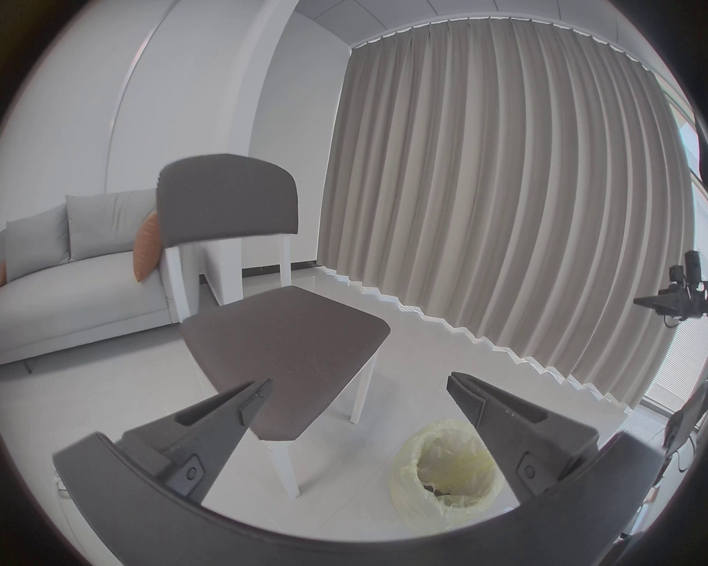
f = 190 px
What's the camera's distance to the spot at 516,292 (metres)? That's 1.054 m.
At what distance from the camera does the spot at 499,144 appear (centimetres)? Close to 92.6 cm.
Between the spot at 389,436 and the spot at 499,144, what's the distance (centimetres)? roughly 180.9 cm
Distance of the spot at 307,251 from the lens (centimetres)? Close to 210.5 cm.
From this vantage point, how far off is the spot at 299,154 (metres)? It's about 1.637 m away.
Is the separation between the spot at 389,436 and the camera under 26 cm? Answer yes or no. no
